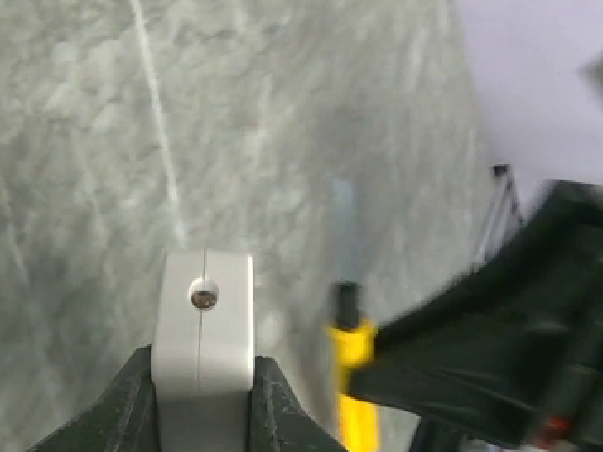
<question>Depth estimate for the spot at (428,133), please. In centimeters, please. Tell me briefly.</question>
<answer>The distance between the lens and the spot at (428,133) is 51.3 cm.</answer>
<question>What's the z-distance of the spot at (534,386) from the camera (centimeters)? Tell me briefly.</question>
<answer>The camera is separated from the spot at (534,386) by 26.7 cm.</answer>
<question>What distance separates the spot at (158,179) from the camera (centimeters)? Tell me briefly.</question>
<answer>Relative to the camera, the spot at (158,179) sits at a depth of 23.9 cm.</answer>
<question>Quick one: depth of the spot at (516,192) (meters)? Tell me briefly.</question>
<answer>The spot at (516,192) sits 0.744 m from the camera.</answer>
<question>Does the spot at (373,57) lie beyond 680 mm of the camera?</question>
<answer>No</answer>
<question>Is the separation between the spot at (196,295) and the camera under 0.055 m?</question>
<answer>No</answer>
